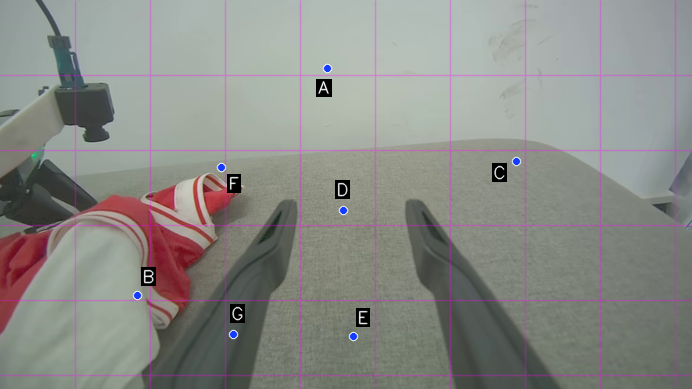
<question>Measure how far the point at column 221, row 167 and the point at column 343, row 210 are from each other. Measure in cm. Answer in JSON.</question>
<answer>{"answer_cm": 21.0}</answer>
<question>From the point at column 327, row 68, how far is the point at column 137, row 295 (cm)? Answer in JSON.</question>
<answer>{"answer_cm": 46.5}</answer>
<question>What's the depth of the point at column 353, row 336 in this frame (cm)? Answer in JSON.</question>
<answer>{"answer_cm": 16.0}</answer>
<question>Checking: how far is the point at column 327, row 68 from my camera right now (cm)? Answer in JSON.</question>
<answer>{"answer_cm": 49.5}</answer>
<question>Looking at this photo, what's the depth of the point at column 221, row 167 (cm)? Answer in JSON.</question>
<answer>{"answer_cm": 37.0}</answer>
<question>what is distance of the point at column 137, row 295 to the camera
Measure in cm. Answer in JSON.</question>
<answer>{"answer_cm": 13.4}</answer>
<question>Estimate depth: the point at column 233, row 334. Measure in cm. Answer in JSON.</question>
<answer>{"answer_cm": 6.1}</answer>
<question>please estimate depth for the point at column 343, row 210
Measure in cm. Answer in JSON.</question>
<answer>{"answer_cm": 25.6}</answer>
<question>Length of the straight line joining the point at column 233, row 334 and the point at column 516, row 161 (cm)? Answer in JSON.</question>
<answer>{"answer_cm": 36.8}</answer>
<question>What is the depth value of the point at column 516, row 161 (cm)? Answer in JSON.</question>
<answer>{"answer_cm": 33.2}</answer>
